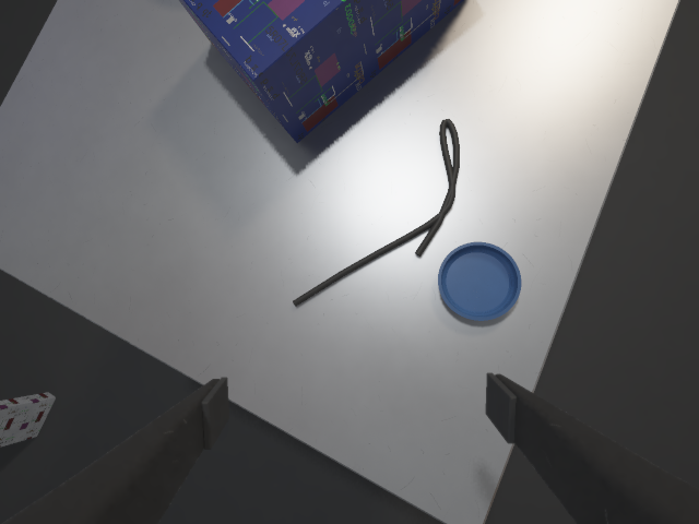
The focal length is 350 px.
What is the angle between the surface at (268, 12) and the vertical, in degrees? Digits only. 90
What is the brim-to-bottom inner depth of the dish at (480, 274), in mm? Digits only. 9
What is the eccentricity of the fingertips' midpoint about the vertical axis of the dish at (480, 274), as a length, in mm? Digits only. 95
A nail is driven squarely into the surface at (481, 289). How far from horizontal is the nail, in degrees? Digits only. 90
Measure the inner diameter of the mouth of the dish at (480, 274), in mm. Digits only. 62
